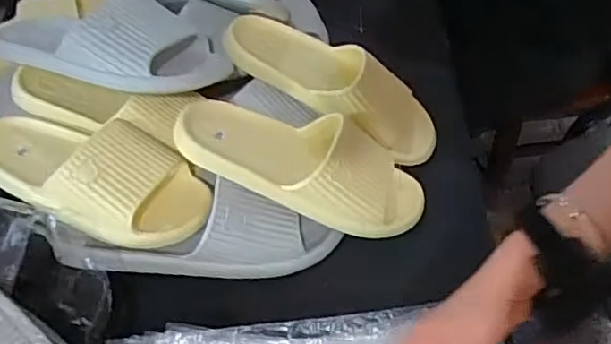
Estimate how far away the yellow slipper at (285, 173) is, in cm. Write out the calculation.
Opposite edges: (189, 104), (423, 213)
Physical span parallel to the image plane ~ 26.3 cm
Apparent span = sqrt((423 - 189)**2 + (213 - 104)**2) = 258 px
Focal length ~ 610 px
Distance = focal length * physical span / apparent span = 610 * 26.3 / 258 = 62.2 cm
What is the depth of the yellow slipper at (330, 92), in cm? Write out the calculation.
Opposite edges: (233, 20), (436, 141)
Physical span parallel to the image plane ~ 27.3 cm
Apparent span = sqrt((436 - 233)**2 + (141 - 20)**2) = 236 px
Distance = focal length * physical span / apparent span = 610 * 27.3 / 236 = 70.6 cm
